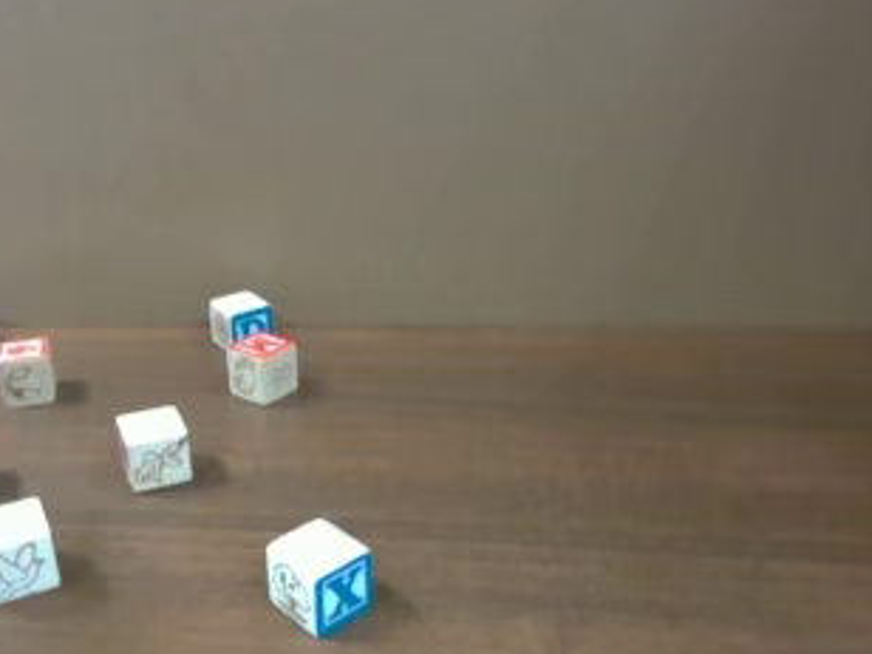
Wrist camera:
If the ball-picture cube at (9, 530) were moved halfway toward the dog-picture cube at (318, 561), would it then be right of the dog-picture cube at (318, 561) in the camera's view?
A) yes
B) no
B
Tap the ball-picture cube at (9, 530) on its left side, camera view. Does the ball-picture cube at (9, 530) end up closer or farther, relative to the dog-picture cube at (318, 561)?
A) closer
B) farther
A
